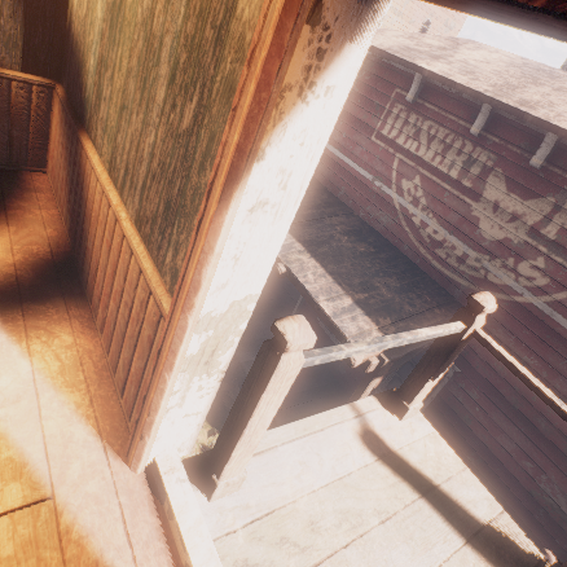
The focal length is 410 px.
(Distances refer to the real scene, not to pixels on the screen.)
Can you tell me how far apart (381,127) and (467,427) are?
220 inches

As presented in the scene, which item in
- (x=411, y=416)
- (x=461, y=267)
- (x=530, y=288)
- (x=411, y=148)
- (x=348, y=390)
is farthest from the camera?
(x=348, y=390)

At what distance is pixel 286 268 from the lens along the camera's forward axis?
22.2ft

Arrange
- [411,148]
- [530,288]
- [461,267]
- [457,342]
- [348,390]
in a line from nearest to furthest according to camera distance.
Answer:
[457,342] → [530,288] → [461,267] → [411,148] → [348,390]

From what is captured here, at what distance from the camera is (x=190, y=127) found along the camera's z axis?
1.61 metres

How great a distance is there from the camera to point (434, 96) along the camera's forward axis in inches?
274

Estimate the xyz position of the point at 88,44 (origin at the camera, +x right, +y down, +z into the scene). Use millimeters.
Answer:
(-1332, -1640, 2756)

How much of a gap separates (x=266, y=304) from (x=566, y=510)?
681 cm

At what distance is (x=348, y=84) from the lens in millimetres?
1229

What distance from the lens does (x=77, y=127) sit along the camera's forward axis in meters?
2.93

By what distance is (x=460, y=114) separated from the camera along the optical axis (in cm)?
662

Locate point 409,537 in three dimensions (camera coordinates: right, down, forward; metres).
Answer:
(0.74, 1.47, 2.49)

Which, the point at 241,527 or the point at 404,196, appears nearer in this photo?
the point at 241,527

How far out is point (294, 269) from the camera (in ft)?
22.0

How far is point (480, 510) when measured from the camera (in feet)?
9.32

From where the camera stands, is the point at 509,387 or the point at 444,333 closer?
the point at 444,333

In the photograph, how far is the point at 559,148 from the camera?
5559 millimetres

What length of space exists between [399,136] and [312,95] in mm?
7065

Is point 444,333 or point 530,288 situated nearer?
point 444,333

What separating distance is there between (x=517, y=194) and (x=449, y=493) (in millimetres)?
4799

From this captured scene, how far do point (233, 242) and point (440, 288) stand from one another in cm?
632

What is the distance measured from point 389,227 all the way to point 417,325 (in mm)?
2364

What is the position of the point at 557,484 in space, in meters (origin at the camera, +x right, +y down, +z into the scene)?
(3.81, 2.78, 5.91)
